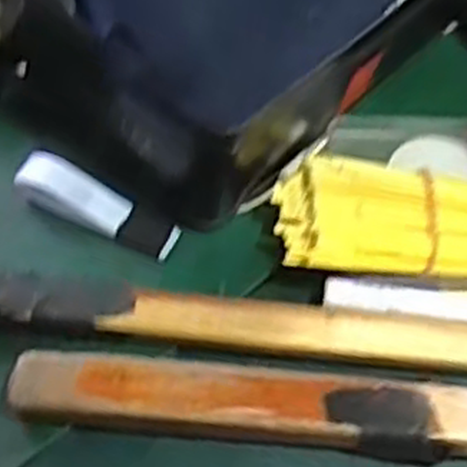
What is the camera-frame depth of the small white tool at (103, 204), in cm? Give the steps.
Edges: (19, 168), (174, 245)
Real size parallel to the image plane ≈ 8.5 cm
Size in the image = √((174 − 19)² + (245 − 168)²) = 173 px
Focal length ≈ 830 px
Distance from the camera = focal length × real size ÷ size in the image = 830 × 8.5 ÷ 173 = 40.8 cm
